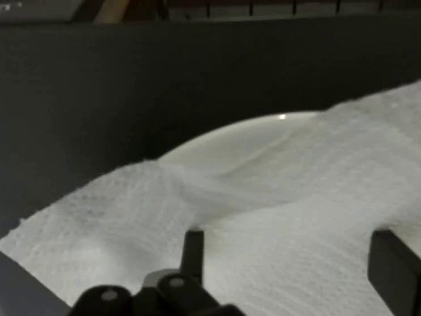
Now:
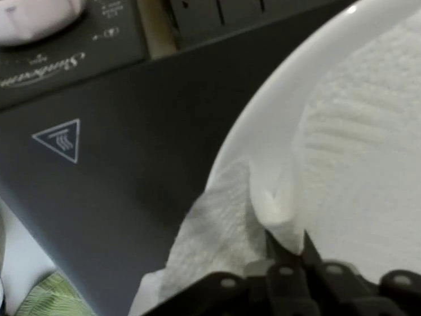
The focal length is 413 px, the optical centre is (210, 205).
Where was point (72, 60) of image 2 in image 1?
[7, 5]
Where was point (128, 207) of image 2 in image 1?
[31, 172]
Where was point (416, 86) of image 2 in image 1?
[338, 128]
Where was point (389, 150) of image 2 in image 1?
[301, 187]
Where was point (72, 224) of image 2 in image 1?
out of view
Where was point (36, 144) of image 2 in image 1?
out of view
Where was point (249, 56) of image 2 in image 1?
[176, 49]
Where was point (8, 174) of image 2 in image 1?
out of view
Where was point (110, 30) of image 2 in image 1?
out of view
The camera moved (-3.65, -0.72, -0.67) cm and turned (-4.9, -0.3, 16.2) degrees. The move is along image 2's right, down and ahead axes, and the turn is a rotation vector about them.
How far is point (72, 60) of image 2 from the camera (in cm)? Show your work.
Match in image 1: (7, 5)
Lens distortion: small
With the camera's turn undone = (7, 5) rotated by (4.9, 0.3, -16.2) degrees = (-53, 29)
Disparity in x = -53 - 72 = -125 px
Pixels from centre = -53 - 210 = -263 px
Depth = (focal length * move right - pixels from centre * move ahead) / disparity = (413 * (-3.65) - (-263) * (-0.67)) / (-125) = (-1507.45 - 176.21) / (-125) = -1683.66 / (-125) = 13.5 cm
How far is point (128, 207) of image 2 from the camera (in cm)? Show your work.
Match in image 1: (31, 172)
Lens distortion: small
With the camera's turn undone = (31, 172) rotated by (4.9, 0.3, -16.2) degrees = (26, 188)
Disparity in x = 26 - 128 = -102 px
Pixels from centre = 26 - 210 = -184 px
Depth = (focal length * move right - pixels from centre * move ahead) / disparity = (413 * (-3.65) - (-184) * (-0.67)) / (-102) = (-1507.45 - 123.28) / (-102) = -1630.73 / (-102) = 16.0 cm
